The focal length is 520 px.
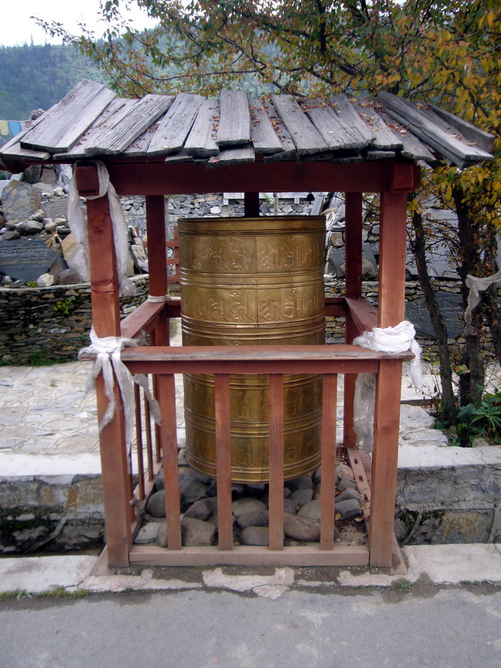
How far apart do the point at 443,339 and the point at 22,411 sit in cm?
503

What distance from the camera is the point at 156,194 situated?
290cm

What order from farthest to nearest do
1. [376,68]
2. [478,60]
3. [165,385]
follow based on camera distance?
1. [376,68]
2. [478,60]
3. [165,385]

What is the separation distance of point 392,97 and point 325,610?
3.02m

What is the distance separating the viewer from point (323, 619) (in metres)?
2.82

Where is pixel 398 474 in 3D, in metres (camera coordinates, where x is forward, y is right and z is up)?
(3.81, 1.09, -1.04)

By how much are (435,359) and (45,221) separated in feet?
26.5

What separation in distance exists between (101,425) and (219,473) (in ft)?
2.48

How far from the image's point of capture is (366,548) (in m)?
3.24

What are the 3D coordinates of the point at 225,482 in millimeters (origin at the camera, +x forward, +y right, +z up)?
(3186, -155, -910)

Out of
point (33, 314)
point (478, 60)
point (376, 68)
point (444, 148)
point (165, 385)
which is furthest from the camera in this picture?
point (33, 314)

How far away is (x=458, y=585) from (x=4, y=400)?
19.7ft

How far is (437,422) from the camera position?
201 inches

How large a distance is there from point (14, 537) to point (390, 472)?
275 cm

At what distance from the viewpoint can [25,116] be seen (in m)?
43.0

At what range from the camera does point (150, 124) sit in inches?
113

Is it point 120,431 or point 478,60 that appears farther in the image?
point 478,60

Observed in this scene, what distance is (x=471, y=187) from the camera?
3701 mm

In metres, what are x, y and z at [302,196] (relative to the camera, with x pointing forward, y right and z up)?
(17.39, 1.75, 4.61)

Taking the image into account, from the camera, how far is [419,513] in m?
3.87

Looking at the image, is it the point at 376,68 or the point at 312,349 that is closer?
the point at 312,349

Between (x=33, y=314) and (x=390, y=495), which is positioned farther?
(x=33, y=314)

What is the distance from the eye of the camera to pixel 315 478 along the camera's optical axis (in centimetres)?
420
